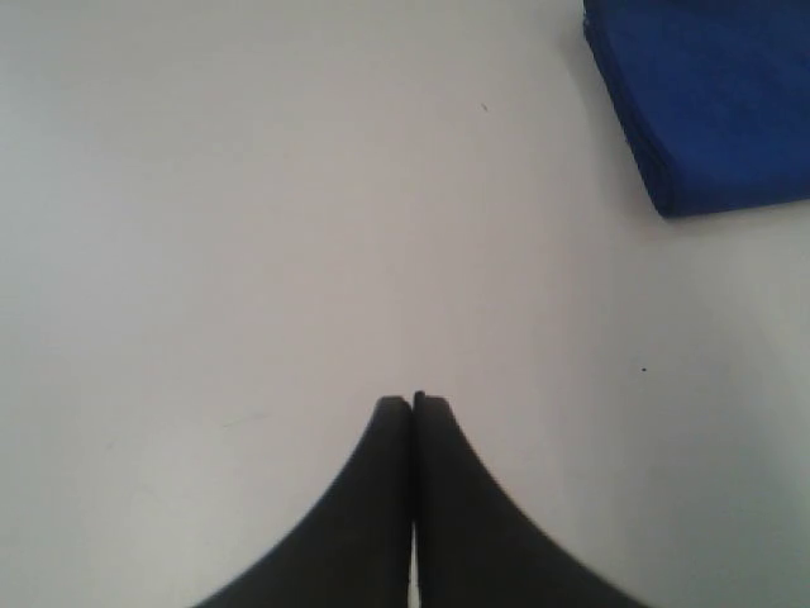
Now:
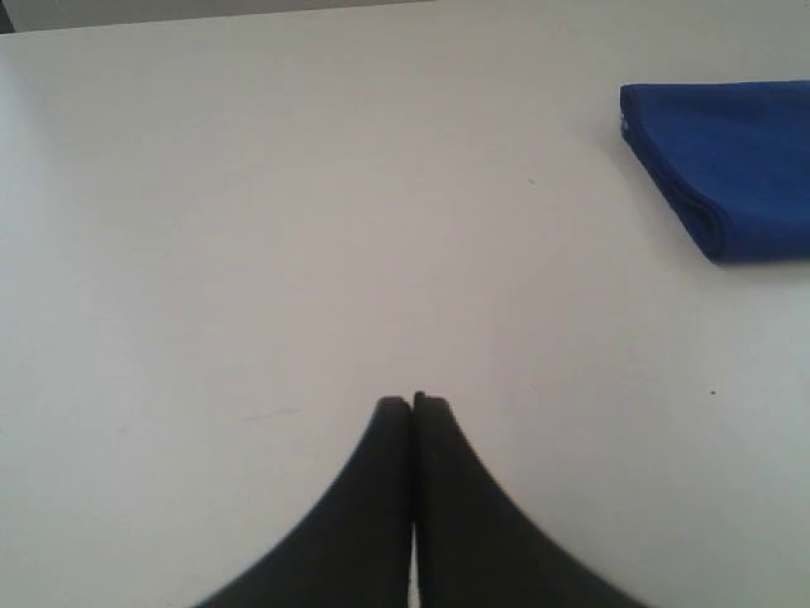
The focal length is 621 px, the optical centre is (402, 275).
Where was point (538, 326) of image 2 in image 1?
[494, 306]
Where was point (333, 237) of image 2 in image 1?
[284, 200]
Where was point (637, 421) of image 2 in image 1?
[580, 410]
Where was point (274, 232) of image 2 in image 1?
[220, 196]
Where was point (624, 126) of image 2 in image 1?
[586, 22]
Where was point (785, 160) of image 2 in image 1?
[748, 77]
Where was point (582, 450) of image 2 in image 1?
[532, 444]
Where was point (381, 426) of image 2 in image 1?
on the gripper
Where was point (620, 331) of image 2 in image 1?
[570, 308]
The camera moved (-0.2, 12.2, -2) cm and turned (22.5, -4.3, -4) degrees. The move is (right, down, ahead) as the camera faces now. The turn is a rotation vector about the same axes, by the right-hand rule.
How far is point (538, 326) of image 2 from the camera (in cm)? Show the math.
Same point in image 1: (494, 306)
Lens distortion: small
Without the rotation = (494, 306) rotated by (-22.5, 4.3, 4) degrees = (544, 581)
Shift in y = 581 - 326 = 255 px
Pixels from centre = 581 - 275 = 306 px
Depth = (focal length * move down - pixels from centre * move ahead) / shift = (621 * 12.2 - 306 * (-2)) / 255 = (7576.2 - (-612)) / 255 = 8188.2 / 255 = 32.1 cm
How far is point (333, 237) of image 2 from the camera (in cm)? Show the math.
Same point in image 1: (284, 200)
Lens distortion: small
Without the rotation = (284, 200) rotated by (-22.5, 4.3, 4) degrees = (326, 441)
Shift in y = 441 - 237 = 204 px
Pixels from centre = 441 - 275 = 166 px
Depth = (focal length * move down - pixels from centre * move ahead) / shift = (621 * 12.2 - 166 * (-2)) / 204 = (7576.2 - (-332)) / 204 = 7908.2 / 204 = 38.8 cm
